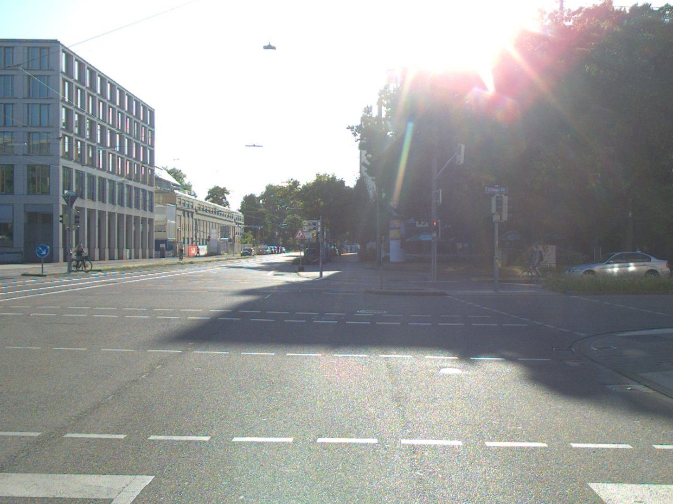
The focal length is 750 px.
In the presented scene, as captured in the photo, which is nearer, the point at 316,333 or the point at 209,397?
the point at 209,397

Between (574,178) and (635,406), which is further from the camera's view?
(574,178)

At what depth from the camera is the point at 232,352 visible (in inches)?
450

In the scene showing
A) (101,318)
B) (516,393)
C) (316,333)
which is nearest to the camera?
(516,393)

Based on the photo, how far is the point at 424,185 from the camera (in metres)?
45.9

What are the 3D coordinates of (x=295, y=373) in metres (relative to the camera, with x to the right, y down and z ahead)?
(-0.53, 1.49, 9.66)

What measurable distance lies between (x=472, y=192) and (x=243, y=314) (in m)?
27.9

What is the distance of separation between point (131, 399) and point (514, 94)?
38259 mm

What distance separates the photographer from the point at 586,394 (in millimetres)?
8410

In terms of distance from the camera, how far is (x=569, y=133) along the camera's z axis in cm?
4087

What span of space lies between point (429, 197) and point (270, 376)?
120 ft

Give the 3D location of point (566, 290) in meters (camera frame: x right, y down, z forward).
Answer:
(7.55, 1.20, 24.27)

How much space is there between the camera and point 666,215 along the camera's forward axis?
40.5 m

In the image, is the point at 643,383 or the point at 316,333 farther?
the point at 316,333

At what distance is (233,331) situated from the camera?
556 inches

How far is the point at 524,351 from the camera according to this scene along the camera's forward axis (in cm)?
1202

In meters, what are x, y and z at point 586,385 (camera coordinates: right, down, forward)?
(3.05, 1.56, 9.01)

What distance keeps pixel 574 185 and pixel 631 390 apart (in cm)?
3451

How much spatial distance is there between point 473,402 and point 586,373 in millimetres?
2761

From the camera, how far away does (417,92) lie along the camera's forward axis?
47878mm

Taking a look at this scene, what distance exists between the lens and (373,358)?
36.2 ft

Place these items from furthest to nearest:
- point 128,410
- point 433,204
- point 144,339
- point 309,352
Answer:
1. point 433,204
2. point 144,339
3. point 309,352
4. point 128,410

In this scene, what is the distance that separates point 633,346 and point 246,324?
7.53 m
